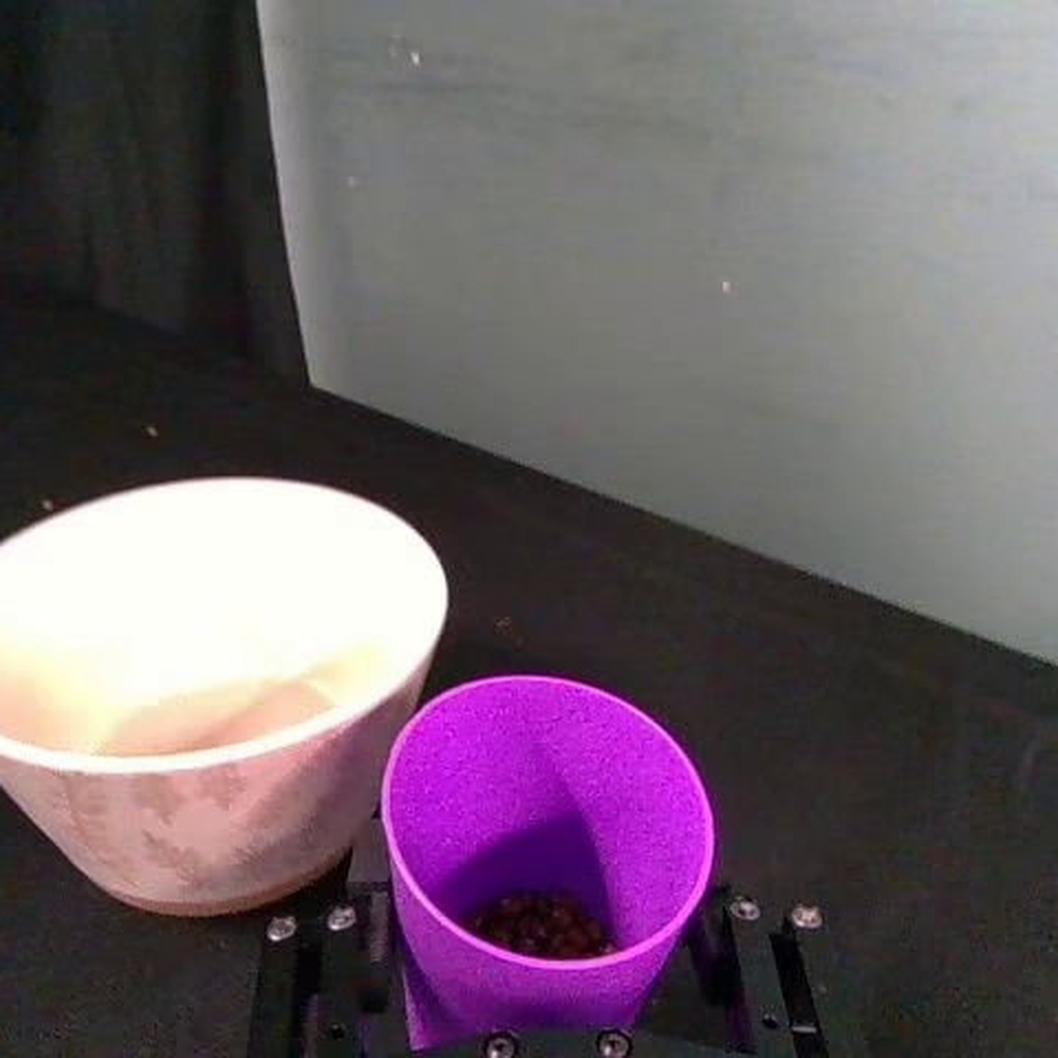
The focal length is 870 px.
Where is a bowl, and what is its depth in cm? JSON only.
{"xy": [192, 673], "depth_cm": 29.8}
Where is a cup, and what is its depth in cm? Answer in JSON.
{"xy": [543, 827], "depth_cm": 17.0}
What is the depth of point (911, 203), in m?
0.58
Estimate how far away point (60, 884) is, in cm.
24.3
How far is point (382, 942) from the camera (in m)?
0.13
